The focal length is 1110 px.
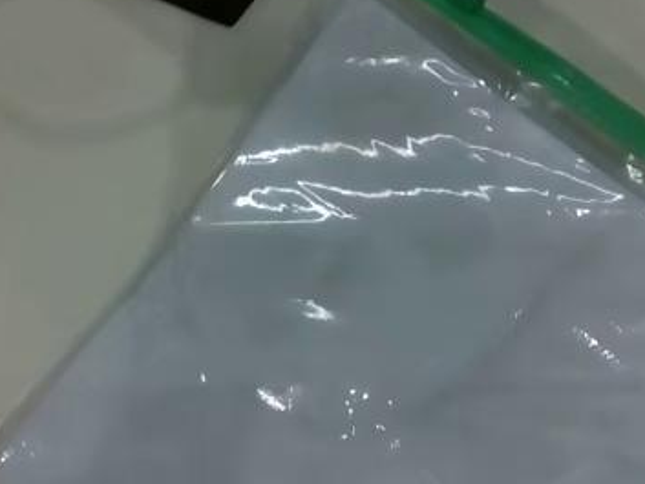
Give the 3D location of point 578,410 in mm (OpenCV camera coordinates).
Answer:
(73, 48, 323)

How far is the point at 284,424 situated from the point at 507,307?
80 mm

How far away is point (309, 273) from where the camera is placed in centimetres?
35.7

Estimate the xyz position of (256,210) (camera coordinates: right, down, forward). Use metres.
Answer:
(-0.022, -0.010, 0.368)

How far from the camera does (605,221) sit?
1.097ft

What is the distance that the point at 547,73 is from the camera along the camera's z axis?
343 millimetres

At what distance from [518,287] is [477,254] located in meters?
0.016

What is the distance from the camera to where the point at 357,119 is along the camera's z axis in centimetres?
36.1

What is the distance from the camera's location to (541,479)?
320 mm

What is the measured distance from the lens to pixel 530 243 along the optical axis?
33.8 centimetres

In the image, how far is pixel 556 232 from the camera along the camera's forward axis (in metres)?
0.337

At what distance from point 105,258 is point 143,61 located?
73 mm

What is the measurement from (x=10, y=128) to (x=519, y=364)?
0.215m

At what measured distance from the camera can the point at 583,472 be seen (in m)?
0.317

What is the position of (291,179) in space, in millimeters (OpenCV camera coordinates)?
(-10, -20, 365)

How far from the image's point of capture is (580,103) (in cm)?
34.0

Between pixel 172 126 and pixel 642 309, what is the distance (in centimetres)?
17.1

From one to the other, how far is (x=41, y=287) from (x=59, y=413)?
48mm
